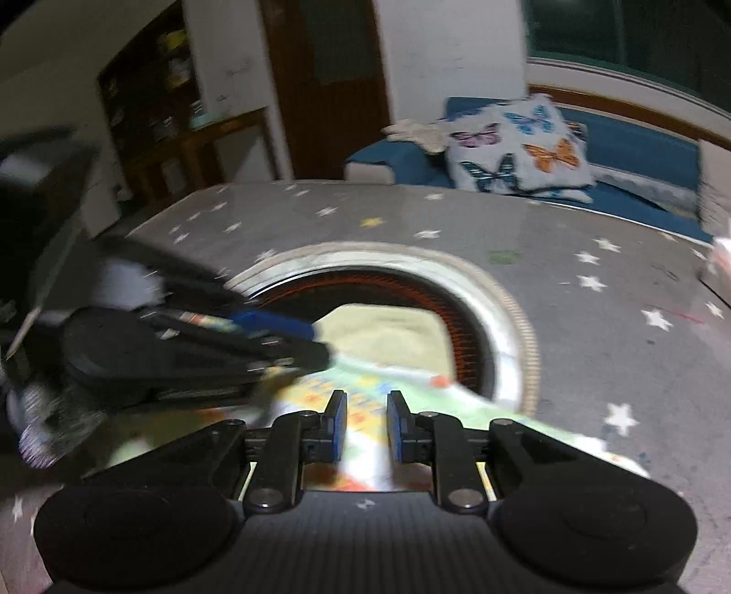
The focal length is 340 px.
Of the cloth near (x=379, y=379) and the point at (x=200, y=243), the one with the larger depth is the point at (x=200, y=243).
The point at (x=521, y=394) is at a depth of seven inches.
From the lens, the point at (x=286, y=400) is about seven inches away.
